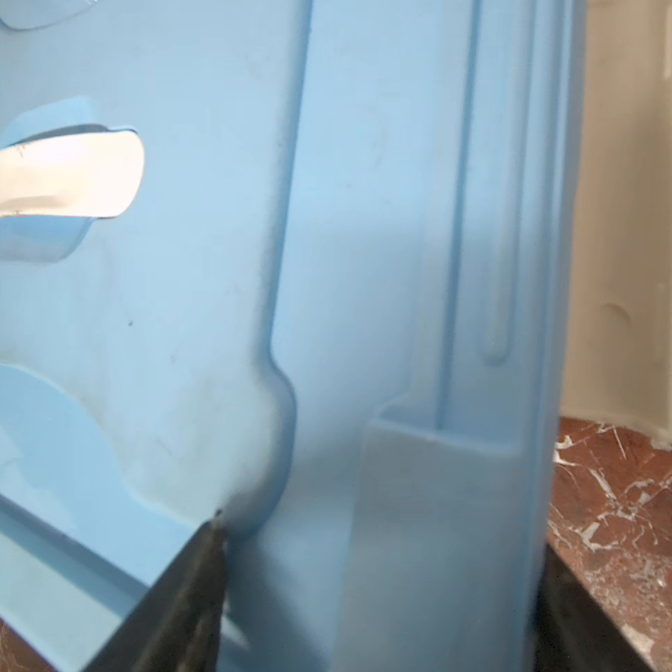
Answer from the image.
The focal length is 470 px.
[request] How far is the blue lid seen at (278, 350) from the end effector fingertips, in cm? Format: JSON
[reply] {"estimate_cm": 4.0}
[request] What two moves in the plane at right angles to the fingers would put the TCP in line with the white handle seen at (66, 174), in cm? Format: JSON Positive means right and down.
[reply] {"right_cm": -9.1, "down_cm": -4.8}
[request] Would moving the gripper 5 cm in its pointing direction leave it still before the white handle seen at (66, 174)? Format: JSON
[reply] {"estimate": true}
